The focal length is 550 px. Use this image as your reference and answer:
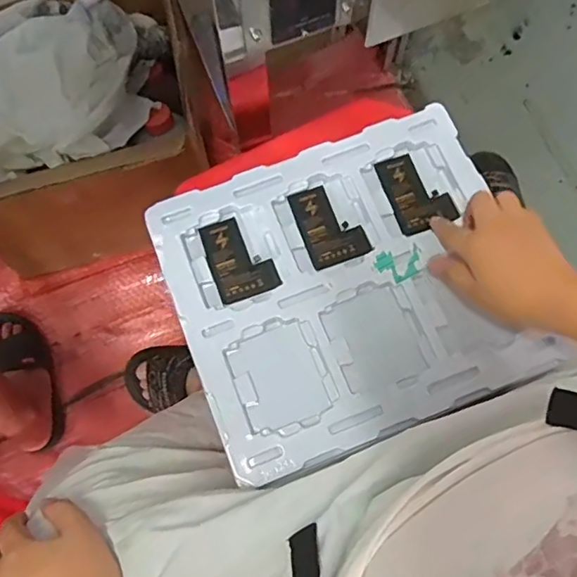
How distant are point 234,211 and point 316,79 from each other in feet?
2.209

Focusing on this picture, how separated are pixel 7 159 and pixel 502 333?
680 mm

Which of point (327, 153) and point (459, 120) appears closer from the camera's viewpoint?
point (327, 153)

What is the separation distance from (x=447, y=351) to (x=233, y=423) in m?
0.198

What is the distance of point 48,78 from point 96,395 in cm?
53.1

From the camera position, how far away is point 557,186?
1.111m

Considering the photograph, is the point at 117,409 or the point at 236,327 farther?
the point at 117,409

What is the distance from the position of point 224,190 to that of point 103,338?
0.560 m

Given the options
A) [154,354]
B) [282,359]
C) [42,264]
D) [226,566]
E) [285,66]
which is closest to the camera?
[226,566]

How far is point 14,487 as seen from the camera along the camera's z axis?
36.81 inches

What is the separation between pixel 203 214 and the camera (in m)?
0.530

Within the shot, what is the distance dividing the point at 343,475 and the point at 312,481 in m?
0.025

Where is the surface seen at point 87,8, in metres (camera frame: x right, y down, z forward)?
(-0.273, -0.380, 0.749)

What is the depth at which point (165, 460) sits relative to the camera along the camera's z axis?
19.76 inches

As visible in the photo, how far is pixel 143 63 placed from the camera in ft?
2.766

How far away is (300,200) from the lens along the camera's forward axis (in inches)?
21.22

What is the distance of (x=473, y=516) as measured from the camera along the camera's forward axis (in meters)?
0.320

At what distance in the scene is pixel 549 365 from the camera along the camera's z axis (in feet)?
1.573

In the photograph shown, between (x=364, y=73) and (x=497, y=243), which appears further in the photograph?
(x=364, y=73)

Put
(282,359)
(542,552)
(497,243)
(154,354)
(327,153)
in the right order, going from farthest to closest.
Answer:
(154,354) → (327,153) → (282,359) → (497,243) → (542,552)

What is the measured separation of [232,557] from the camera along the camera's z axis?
375 mm

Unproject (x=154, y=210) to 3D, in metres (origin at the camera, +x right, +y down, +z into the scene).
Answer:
(-0.128, -0.075, 0.528)

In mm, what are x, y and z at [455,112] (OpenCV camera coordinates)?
(362, -381, 1192)
